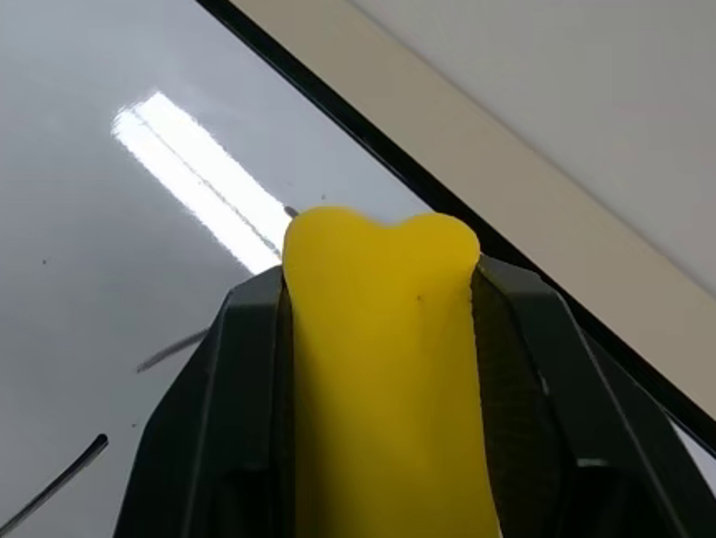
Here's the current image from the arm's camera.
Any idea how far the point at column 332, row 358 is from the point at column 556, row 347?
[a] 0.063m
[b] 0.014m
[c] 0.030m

c

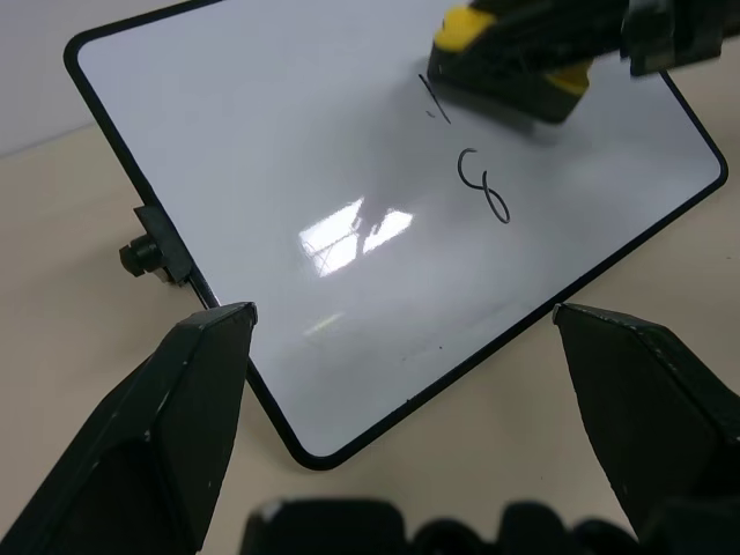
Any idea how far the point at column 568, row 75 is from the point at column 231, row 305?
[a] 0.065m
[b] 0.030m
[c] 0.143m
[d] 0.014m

c

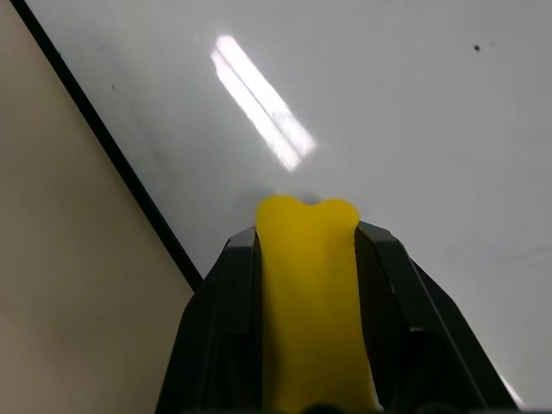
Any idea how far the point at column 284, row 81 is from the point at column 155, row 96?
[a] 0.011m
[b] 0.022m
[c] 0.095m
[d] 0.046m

d

